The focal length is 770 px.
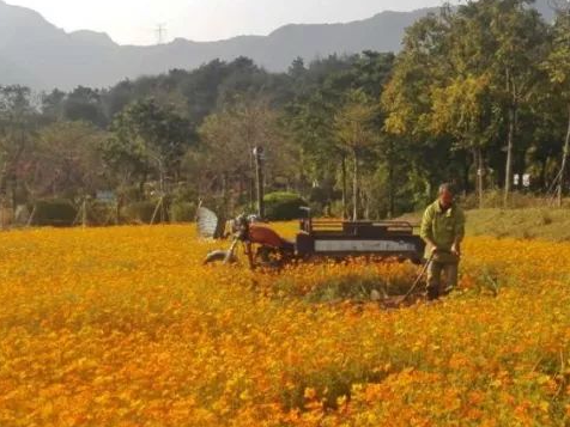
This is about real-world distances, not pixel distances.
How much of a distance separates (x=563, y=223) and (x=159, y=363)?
55.1 feet

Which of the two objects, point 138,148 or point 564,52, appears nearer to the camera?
point 564,52

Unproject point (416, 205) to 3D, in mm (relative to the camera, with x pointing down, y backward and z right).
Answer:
(-422, -39038, 6708)

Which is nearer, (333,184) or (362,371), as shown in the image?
(362,371)

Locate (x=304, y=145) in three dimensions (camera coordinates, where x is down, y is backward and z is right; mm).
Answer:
(-3463, -40521, 1117)

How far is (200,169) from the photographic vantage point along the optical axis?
41.9 m

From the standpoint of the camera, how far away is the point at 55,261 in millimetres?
14391

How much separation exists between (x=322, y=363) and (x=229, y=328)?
6.64ft

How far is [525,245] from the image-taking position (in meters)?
16.2

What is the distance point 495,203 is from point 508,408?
26903 mm

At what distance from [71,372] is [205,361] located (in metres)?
1.06

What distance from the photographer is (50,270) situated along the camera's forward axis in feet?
42.7

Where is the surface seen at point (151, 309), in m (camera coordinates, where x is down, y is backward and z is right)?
(1.04, -8.53, -1.41)

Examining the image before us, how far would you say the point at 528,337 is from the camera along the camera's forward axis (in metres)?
5.75

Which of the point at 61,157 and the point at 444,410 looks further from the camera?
the point at 61,157

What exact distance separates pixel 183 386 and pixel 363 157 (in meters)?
33.9

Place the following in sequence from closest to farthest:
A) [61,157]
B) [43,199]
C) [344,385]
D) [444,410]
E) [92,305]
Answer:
[444,410], [344,385], [92,305], [43,199], [61,157]

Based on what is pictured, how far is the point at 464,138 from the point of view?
33.2 meters

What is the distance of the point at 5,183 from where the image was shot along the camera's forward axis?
3899cm

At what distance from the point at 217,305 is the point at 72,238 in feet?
42.6

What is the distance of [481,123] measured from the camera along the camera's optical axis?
33.4 m

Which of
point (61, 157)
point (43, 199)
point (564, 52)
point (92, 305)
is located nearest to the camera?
point (92, 305)

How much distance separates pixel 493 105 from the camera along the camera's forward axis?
103ft
